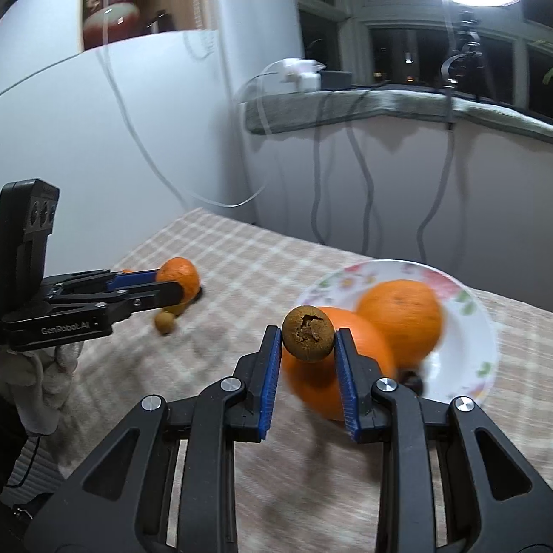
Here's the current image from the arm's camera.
Prompt: Which way must the small brownish-yellow fruit near <306, 327> move to reach the floral plate near <462, 365>, left or right? Return JSON.
Response: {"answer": "right"}

Prompt: versus the small brownish-yellow fruit near <306, 327>, is the floral plate near <462, 365> farther or closer in camera depth? Return JSON.
Response: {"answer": "farther"}

Prompt: In terms of width, is the small brownish-yellow fruit near <306, 327> smaller than 5 cm? Return JSON.
Response: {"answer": true}

